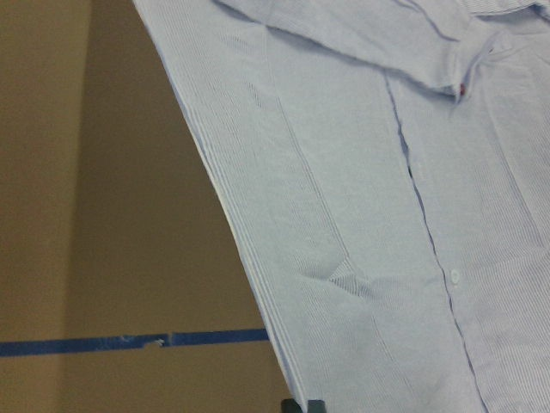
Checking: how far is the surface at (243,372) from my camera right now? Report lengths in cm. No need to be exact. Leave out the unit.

33

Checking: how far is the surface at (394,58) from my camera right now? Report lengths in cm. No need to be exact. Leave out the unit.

40

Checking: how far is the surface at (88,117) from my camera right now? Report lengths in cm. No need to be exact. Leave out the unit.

32

